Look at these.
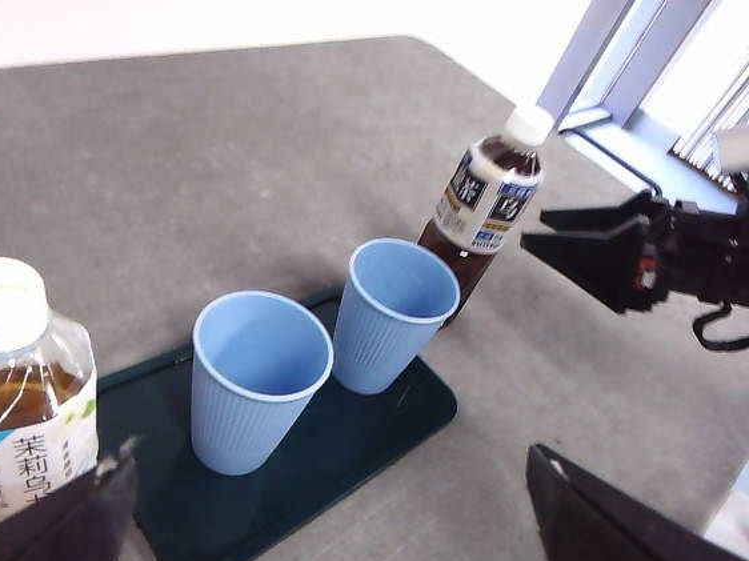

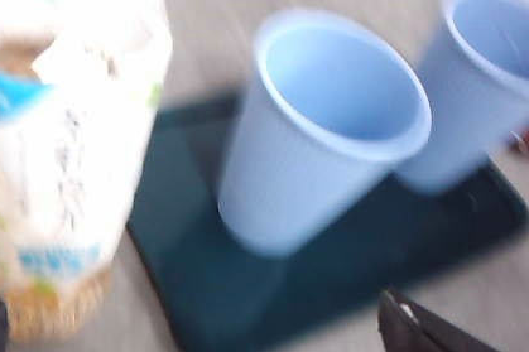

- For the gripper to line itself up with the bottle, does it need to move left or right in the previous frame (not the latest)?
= left
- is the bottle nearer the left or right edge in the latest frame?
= left
